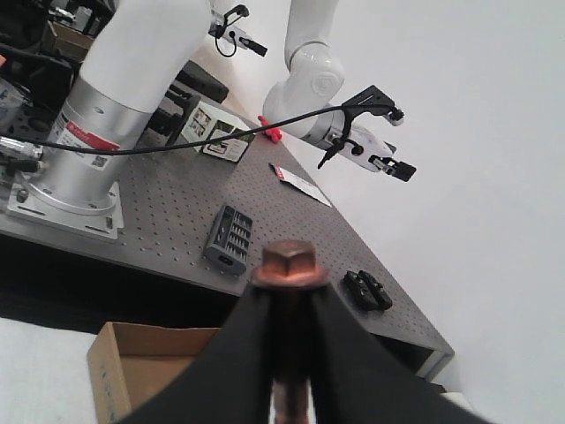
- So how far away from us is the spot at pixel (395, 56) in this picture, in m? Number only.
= 1.330
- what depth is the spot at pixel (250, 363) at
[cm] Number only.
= 7.7
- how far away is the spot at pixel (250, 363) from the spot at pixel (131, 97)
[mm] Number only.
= 488
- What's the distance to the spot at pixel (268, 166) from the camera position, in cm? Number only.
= 132.2
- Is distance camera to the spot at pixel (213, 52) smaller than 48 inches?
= No
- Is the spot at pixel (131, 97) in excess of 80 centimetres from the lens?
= No
